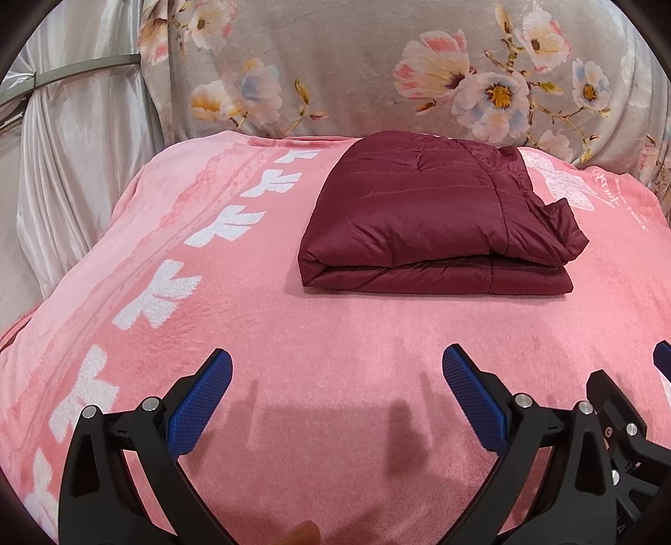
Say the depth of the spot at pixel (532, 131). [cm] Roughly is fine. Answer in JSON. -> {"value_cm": 44}
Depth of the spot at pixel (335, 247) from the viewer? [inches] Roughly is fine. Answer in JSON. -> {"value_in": 7}
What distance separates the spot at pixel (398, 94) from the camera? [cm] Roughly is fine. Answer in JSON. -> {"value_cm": 46}
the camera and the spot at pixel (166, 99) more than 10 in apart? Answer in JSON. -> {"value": true}
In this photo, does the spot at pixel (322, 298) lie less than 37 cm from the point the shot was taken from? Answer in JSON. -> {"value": true}
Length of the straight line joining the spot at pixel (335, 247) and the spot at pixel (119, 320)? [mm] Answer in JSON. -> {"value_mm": 247}
